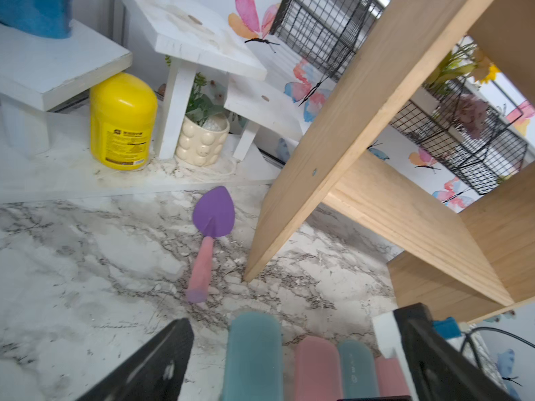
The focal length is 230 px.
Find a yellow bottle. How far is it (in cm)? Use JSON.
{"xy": [122, 98], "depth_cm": 28.4}
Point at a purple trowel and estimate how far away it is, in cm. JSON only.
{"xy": [214, 212], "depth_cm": 40.5}
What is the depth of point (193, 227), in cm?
37.6
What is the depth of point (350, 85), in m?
0.30
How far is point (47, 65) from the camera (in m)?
0.21
